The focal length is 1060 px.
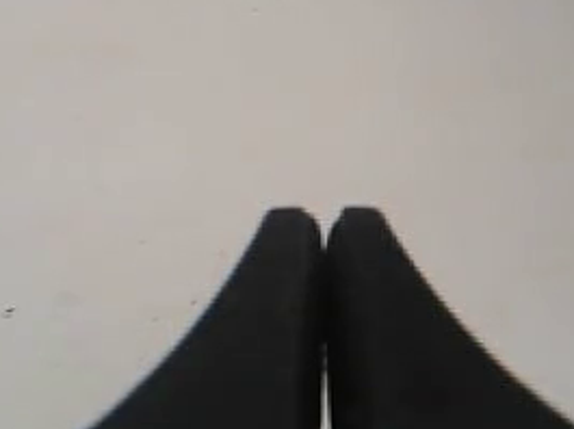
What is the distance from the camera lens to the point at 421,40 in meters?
0.466

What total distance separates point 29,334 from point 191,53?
0.541ft

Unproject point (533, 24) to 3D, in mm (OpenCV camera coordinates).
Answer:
(109, -83, 462)

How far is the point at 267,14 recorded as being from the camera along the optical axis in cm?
50.1

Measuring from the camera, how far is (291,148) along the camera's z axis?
425mm

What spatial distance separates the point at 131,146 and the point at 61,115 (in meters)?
0.043

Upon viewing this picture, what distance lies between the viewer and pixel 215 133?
43.9 cm

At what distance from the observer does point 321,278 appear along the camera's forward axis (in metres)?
0.102

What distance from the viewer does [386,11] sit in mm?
486

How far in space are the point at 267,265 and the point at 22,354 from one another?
0.925 feet

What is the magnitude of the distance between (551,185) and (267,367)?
12.57 inches

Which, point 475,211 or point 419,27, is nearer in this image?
point 475,211

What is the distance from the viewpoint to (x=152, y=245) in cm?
39.6

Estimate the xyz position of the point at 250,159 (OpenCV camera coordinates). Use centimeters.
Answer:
(-1.5, -2.2, 42.3)

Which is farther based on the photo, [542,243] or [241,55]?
[241,55]

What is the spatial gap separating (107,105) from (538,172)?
18.7cm

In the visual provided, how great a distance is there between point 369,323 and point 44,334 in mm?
296

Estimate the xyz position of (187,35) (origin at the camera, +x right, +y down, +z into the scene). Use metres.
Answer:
(-0.047, -0.083, 0.496)

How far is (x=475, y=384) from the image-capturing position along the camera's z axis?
0.082 meters

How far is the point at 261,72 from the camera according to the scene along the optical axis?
466 millimetres
